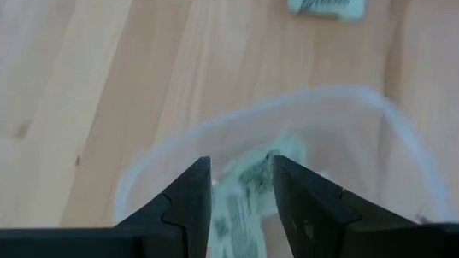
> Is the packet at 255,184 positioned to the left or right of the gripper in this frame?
Hmm, right.
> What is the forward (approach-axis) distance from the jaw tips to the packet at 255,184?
The packet at 255,184: 0.045 m.
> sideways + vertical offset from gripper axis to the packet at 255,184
You'd move 0.014 m right and 0.039 m down.
